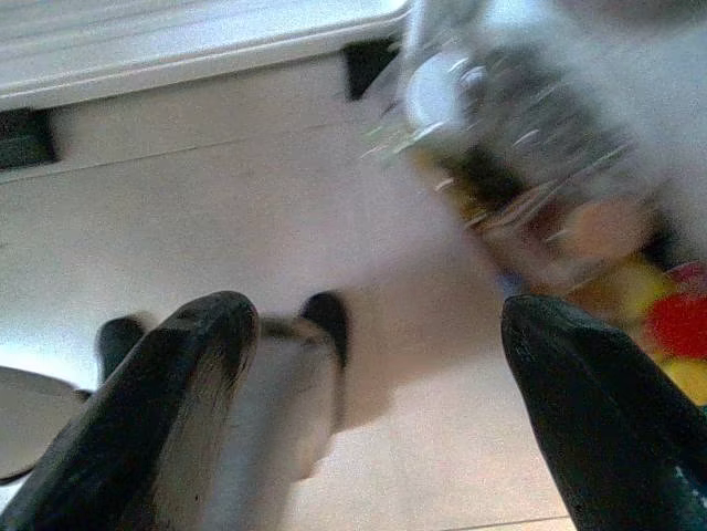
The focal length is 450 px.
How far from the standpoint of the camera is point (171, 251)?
62.9cm

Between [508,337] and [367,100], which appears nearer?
[508,337]

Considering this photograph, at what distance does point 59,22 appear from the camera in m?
0.55

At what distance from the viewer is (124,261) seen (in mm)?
628

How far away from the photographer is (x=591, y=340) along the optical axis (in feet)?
0.24

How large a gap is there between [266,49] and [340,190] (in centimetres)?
20.3

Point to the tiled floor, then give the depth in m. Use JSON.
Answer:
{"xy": [222, 199], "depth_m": 0.629}

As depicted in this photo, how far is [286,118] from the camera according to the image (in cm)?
61.9

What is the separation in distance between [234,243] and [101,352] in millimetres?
238

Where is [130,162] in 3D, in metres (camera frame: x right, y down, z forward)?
(-0.310, -0.137, 0.621)

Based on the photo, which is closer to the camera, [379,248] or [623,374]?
[623,374]

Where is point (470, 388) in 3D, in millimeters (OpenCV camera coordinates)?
(162, 178, 621)

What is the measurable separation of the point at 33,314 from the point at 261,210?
0.35m

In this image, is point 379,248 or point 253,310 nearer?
point 253,310

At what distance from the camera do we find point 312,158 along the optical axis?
0.62 metres

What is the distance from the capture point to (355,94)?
0.61 meters

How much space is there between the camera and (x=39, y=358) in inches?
24.68
